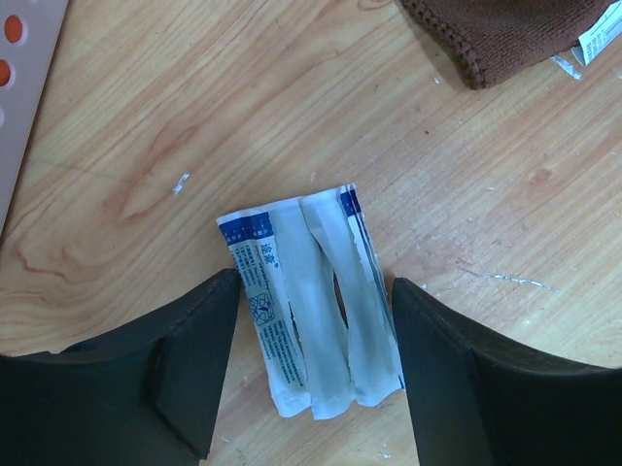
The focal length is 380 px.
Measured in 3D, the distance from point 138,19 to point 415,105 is 114 mm.
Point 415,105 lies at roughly 150 mm from the camera.
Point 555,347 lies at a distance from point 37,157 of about 224 mm.
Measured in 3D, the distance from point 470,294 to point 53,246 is 170 mm.
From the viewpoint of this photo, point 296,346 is 146 mm away.
